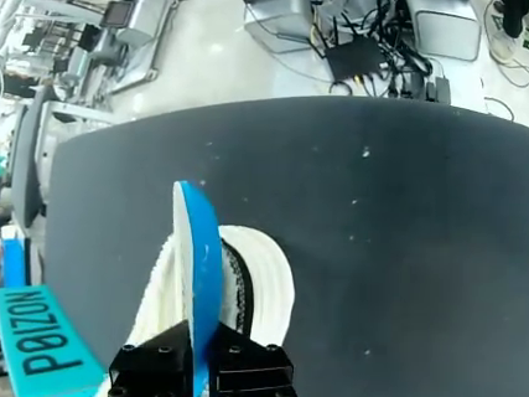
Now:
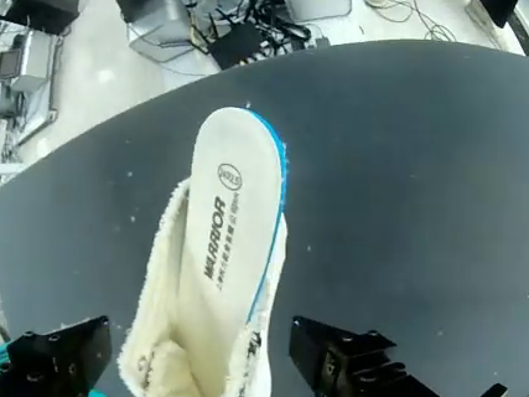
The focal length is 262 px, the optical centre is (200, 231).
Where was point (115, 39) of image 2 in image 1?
[232, 15]
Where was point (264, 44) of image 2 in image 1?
[383, 65]
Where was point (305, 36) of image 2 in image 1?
[426, 71]
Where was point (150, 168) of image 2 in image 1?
[229, 184]
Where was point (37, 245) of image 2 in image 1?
[92, 210]
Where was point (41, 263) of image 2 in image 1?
[90, 230]
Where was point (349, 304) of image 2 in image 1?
out of view
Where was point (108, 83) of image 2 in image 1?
[215, 58]
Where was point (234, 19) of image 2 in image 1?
[358, 29]
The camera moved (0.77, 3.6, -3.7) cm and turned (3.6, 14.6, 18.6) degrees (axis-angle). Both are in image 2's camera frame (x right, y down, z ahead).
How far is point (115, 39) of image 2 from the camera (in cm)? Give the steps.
Same point in image 1: (232, 15)
Lens distortion: too large to triangulate
Depth ≈ 113.2 cm
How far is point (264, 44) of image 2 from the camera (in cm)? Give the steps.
Same point in image 1: (383, 65)
Lens distortion: too large to triangulate
Depth ≈ 71.6 cm
